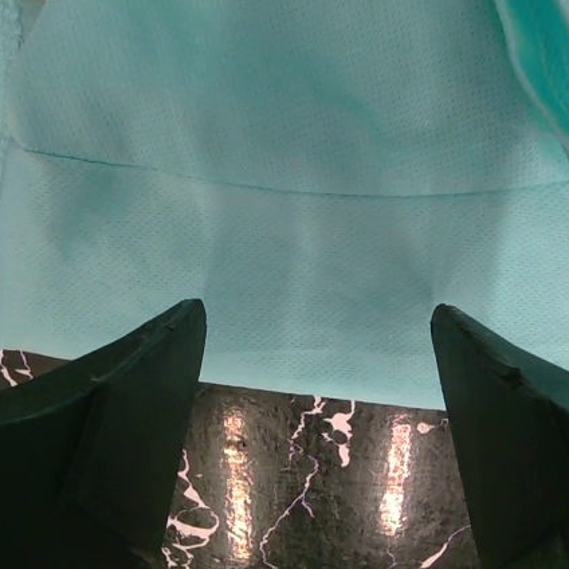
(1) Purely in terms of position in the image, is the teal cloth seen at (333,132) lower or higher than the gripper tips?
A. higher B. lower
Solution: A
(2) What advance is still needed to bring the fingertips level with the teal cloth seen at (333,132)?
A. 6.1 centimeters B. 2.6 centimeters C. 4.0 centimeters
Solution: C
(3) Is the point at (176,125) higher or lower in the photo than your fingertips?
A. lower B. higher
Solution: B
